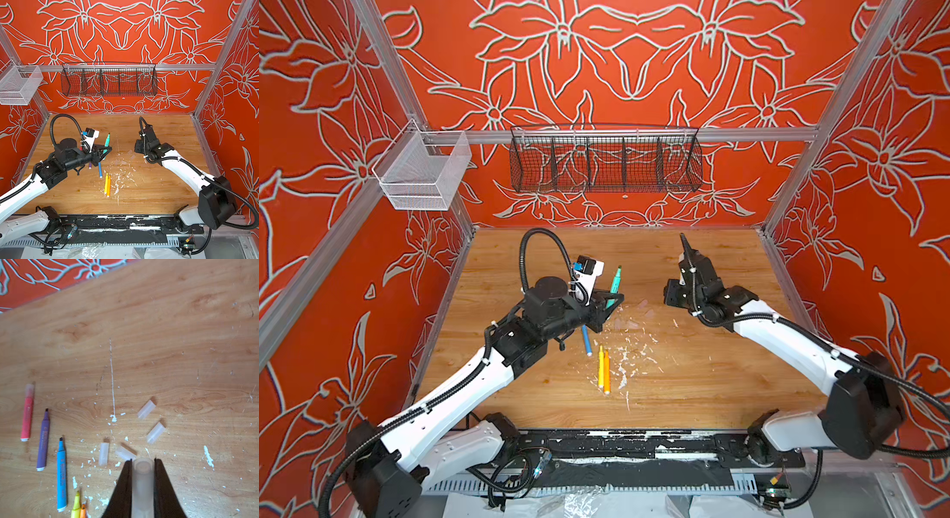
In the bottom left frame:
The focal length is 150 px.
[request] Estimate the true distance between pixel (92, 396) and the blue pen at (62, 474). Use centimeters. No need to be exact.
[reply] 15cm
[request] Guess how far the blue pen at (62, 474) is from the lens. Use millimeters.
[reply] 308mm
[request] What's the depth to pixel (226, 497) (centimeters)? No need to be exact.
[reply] 19cm
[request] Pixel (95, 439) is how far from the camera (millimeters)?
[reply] 302mm
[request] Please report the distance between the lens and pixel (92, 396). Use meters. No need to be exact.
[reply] 0.33m
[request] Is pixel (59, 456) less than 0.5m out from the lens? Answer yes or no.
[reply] yes
